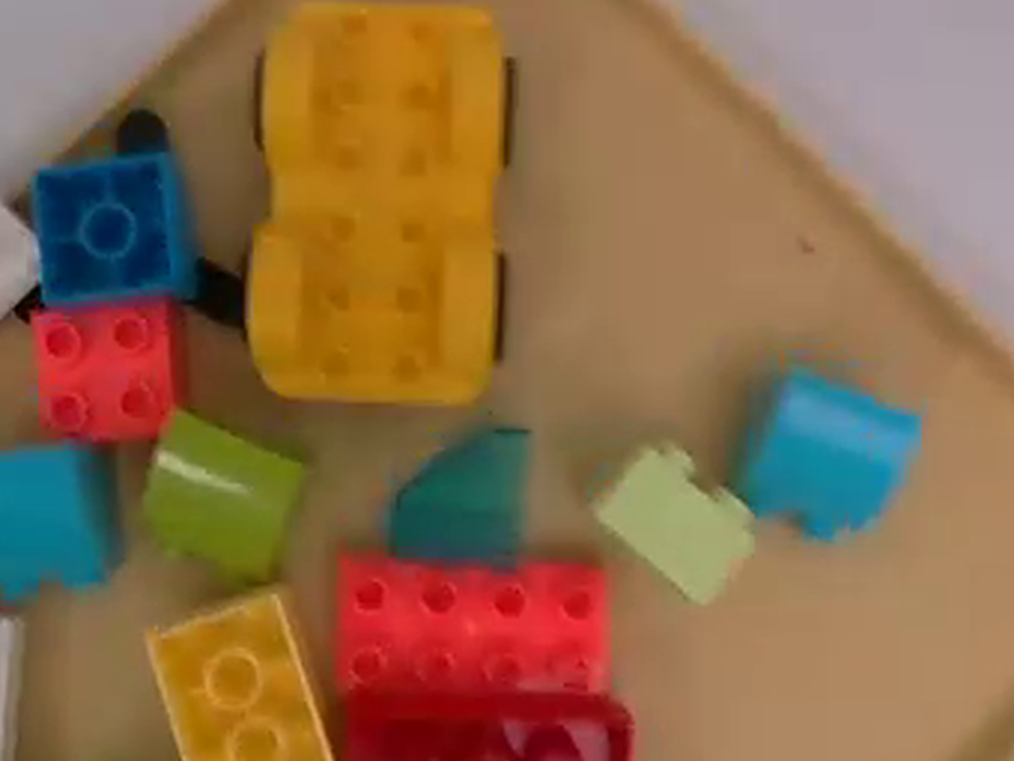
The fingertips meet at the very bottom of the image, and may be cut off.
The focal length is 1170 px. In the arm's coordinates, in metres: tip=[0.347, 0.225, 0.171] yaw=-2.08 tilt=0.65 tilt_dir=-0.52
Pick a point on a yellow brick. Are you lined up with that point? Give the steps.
Yellow brick: at (243, 708)
Going straight down, the gripper lands at: (470, 624)
Gap right in the picture ~ -0.052 m
Gap up in the picture ~ -0.018 m
Picture right, in the arm's axes = (cos(yaw), sin(yaw)) = (cos(-2.08), sin(-2.08)) = (-0.487, -0.873)
Picture up, in the arm's axes = (-sin(yaw), cos(yaw)) = (0.873, -0.487)
Move = gap right * picture right + gap up * picture up = -0.052 * (-0.487, -0.873) + (-0.018) * (0.873, -0.487) = (0.010, 0.054) m
New position = tip + move = (0.347, 0.225) + (0.010, 0.054) = (0.357, 0.279) m
Distance to move = sqrt(0.010**2 + 0.054**2) = 0.055 m
Lined up (within 0.02 m)? 0.055 >= 0.02, so no
